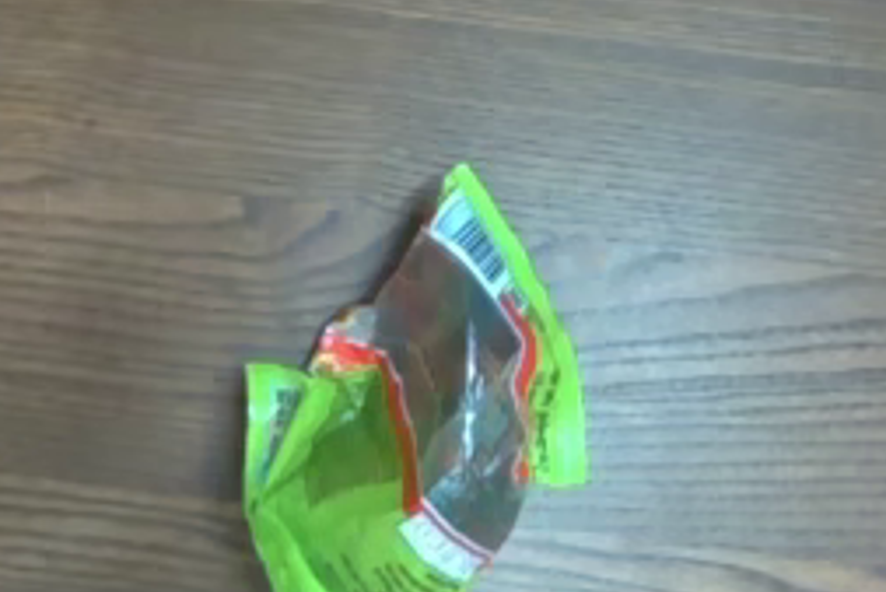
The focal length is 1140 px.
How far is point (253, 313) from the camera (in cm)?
47.1
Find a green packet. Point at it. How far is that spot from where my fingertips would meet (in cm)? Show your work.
Where the fingertips would meet: at (377, 560), depth ≈ 9.5 cm
Green packet: at (425, 418), depth ≈ 40.6 cm
Ahead = object depth - fingertip depth = 40.6 - 9.5 = 31.1 cm
Right of the fingertips ≈ 1.4 cm
Down from the fingertips ≈ 5.9 cm
Total distance = √(ahead² + right² + down²) = √(31.1² + 1.4² + 5.9²) = 31.7 cm
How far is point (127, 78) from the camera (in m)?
0.49
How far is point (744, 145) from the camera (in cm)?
50.0
